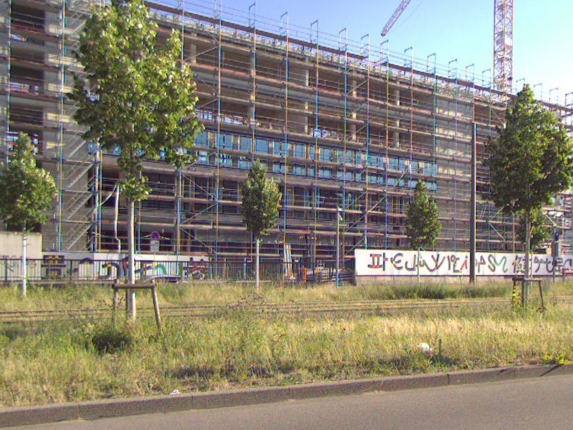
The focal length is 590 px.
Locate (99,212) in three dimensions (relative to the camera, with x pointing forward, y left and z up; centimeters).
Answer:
(4426, 1376, 11)

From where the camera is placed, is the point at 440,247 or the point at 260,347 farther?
the point at 440,247

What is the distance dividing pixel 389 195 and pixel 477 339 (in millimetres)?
50180

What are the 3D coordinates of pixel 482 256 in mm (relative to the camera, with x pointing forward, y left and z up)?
(54819, -18589, -3810)

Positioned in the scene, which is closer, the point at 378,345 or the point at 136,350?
the point at 136,350

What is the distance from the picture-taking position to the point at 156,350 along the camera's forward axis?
25.5ft

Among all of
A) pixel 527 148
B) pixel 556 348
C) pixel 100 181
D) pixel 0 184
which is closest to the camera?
pixel 556 348

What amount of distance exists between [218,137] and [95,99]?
38.7 m

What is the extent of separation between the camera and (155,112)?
9.35 meters

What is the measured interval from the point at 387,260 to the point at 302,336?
3969 centimetres

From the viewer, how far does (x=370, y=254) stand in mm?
48047

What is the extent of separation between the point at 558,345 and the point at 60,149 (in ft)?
134

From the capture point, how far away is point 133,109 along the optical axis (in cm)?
1006

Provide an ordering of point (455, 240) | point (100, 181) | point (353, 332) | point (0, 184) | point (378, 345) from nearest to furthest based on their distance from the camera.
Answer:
point (378, 345) < point (353, 332) < point (0, 184) < point (100, 181) < point (455, 240)

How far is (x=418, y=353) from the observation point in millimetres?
7329

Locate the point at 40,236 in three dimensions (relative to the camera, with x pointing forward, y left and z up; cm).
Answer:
(4208, 1724, -148)

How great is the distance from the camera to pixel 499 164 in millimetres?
14383

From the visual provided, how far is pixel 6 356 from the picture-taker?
785 cm

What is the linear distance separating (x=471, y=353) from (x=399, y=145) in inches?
2088

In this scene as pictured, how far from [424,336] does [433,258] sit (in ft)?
144

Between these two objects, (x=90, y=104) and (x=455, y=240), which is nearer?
(x=90, y=104)

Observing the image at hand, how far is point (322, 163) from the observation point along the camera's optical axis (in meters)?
54.9

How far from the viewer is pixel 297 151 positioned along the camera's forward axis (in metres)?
55.2
